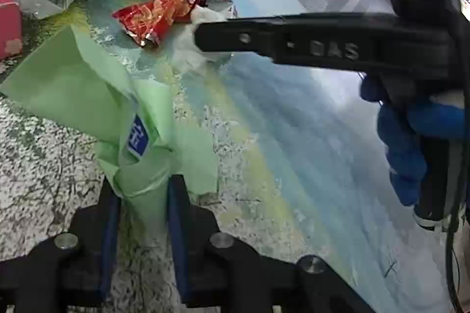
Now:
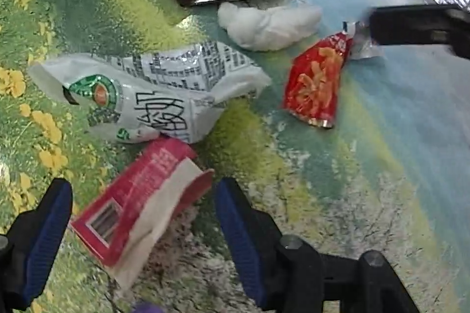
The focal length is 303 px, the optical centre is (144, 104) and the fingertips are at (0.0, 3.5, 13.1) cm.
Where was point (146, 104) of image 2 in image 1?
out of view
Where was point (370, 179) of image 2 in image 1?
[193, 105]
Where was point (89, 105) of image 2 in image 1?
out of view
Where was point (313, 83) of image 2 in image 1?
[150, 14]
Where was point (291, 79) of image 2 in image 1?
[130, 6]
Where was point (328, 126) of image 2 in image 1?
[151, 41]
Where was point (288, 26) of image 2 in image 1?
out of view
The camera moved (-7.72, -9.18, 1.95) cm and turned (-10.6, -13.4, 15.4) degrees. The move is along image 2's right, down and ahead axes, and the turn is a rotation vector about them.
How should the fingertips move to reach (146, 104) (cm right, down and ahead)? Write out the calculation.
Same point in image 1: out of view, so can't triangulate
Depth by eye ≈ 13.1 cm
Right of the camera = (x - centre x) · depth / focal length = (146 - 144) · 13.1 / 303 = 0.1 cm
Down from the camera = (y - centre y) · depth / focal length = (104 - 104) · 13.1 / 303 = 0.0 cm
From the fingertips = (right, down, depth) - fingertips = (0.1, 0.0, 13.1) - (0.0, 3.5, 13.1) = (0.1, -3.5, 0.0) cm
Would the fingertips close on that exact spot? no
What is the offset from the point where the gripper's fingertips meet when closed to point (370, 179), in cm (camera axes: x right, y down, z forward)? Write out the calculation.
Same point in image 1: (193, 105)
Lens distortion: too large to triangulate
Depth by eye ≈ 14.6 cm
Right of the camera ≈ 14.2 cm
Down from the camera ≈ 4.7 cm
From the fingertips = (right, down, depth) - fingertips = (14.2, 4.7, 14.6) - (0.0, 3.5, 13.1) = (14.2, 1.2, 1.5) cm
Would the fingertips close on that exact spot? no
